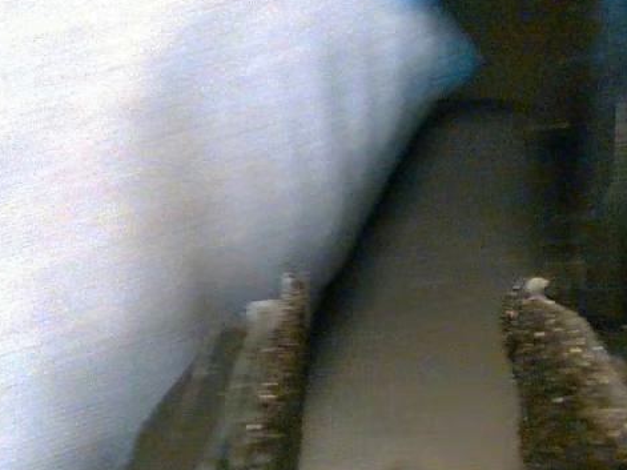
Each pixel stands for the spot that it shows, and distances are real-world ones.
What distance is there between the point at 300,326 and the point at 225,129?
3.82 inches

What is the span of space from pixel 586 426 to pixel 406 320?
0.618 ft

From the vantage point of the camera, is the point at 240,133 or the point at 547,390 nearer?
the point at 547,390

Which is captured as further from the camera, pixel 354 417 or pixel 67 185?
pixel 354 417

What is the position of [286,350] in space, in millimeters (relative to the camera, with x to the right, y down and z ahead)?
(-4, 17, 79)

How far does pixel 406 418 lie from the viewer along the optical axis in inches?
8.72

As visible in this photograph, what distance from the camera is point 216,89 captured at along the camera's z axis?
6.63 inches

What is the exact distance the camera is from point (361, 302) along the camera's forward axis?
0.265 meters

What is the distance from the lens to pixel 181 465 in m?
0.063

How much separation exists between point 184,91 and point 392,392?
0.148m

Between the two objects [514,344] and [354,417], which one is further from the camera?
[354,417]

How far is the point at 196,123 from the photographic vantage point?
0.521 ft

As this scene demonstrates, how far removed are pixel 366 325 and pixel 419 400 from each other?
0.045m

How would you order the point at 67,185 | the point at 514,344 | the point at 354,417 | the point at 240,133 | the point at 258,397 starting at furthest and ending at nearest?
the point at 354,417, the point at 240,133, the point at 67,185, the point at 514,344, the point at 258,397

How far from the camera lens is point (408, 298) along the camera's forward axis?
263 millimetres

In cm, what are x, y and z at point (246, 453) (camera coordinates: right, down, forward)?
(-0.8, 2.6, 6.4)

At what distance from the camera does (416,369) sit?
0.236 m

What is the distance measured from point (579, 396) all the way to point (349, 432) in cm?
16.5

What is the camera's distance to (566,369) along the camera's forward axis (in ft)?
0.240

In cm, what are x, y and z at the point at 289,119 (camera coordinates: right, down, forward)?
(-0.9, -4.1, 20.0)

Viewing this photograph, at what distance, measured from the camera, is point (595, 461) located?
0.064 metres

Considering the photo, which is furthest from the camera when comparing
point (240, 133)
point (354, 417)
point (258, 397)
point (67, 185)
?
point (354, 417)

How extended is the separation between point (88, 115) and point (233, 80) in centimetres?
5.1
